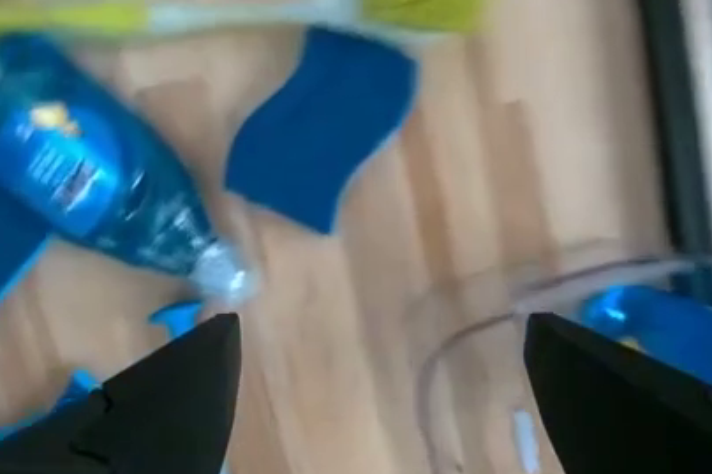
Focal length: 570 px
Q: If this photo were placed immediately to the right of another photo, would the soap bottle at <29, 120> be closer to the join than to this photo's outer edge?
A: Yes.
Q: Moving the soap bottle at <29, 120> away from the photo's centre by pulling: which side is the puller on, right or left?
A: Left.
